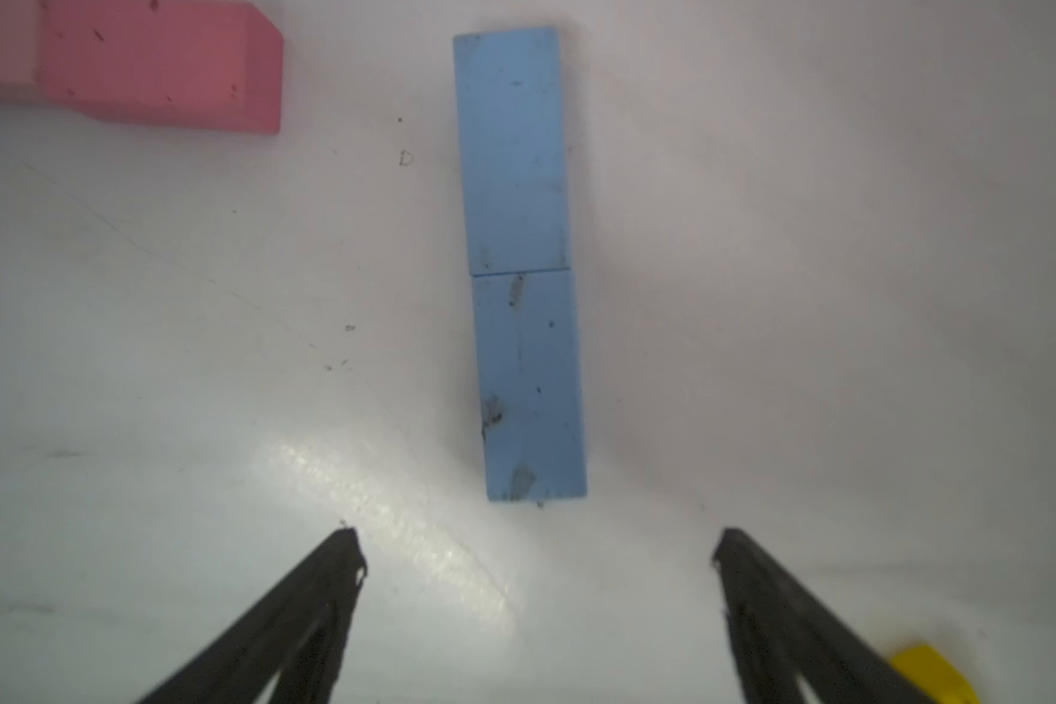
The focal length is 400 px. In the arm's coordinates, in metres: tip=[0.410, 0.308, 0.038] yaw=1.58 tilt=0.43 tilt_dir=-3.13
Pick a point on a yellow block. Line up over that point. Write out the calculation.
Yellow block: pixel (933, 669)
Spot straight below the gripper: (536, 501)
Offset right in the image ≈ 0.121 m
Offset up in the image ≈ -0.045 m
Image right, in the arm's axes = (cos(yaw), sin(yaw)) = (cos(1.58), sin(1.58)) = (-0.009, 1.000)
Image up, in the arm's axes = (-sin(yaw), cos(yaw)) = (-1.000, -0.009)
Move = offset right × image right + offset up × image up = 0.121 × (-0.009, 1.000) + (-0.045) × (-1.000, -0.009) = (0.044, 0.121) m
New position = tip + move = (0.410, 0.308) + (0.044, 0.121) = (0.454, 0.429) m
Length of the move = √(0.044² + 0.121²) = 0.129 m
Lined up already (within 0.02 m)? 0.129 ≥ 0.02, so no
